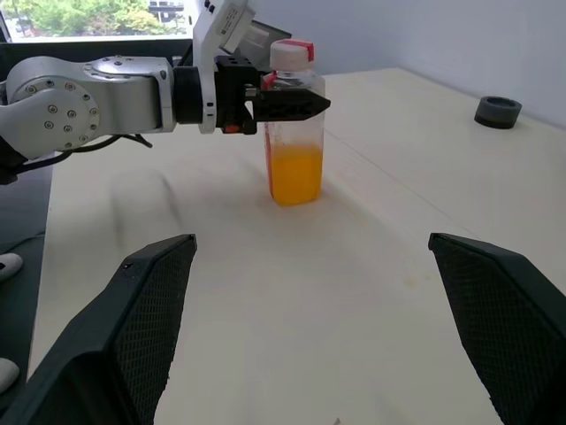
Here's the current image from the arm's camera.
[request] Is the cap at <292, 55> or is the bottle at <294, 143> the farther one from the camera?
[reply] the bottle
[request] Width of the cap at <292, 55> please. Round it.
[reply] 4 centimetres
